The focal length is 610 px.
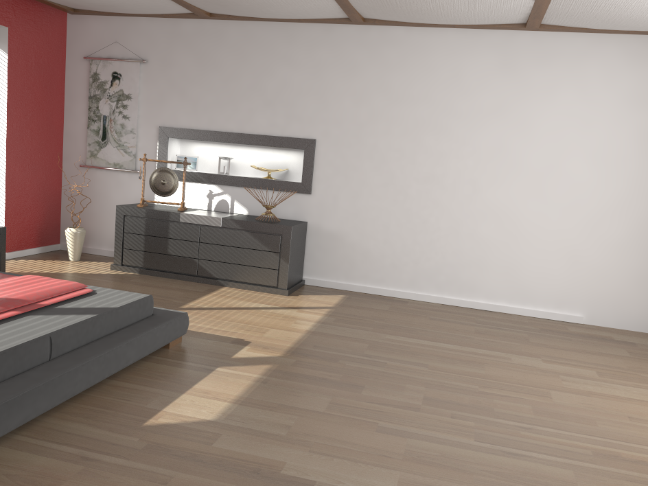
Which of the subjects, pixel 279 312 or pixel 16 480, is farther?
pixel 279 312

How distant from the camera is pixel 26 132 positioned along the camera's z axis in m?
5.74

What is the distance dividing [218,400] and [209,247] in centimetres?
263

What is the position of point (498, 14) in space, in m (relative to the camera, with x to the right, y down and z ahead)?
(1.27, -1.66, 4.44)

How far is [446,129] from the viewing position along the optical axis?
17.6 feet

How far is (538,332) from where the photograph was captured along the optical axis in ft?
15.8

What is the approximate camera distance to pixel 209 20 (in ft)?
18.9

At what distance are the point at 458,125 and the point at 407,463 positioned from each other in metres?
3.53

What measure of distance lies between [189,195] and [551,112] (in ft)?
11.2

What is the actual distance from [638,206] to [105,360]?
4.32m

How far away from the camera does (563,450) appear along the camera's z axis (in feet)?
9.02

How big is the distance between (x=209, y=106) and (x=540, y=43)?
3025 mm

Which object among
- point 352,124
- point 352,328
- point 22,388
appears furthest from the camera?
point 352,124

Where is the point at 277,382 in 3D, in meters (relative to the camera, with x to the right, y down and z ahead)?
(-0.25, 0.74, 3.25)

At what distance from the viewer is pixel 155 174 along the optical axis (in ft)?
18.6

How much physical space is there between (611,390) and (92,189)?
5.07 m

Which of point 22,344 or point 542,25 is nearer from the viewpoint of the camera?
point 22,344

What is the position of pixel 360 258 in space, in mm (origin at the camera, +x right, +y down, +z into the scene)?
(335, 144, 5664)

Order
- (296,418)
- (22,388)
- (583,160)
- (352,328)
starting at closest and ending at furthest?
1. (22,388)
2. (296,418)
3. (352,328)
4. (583,160)

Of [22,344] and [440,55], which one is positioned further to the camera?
[440,55]

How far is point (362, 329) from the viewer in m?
4.42

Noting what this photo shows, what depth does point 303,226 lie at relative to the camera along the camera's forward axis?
5.55 m

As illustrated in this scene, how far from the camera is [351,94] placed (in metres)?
5.52
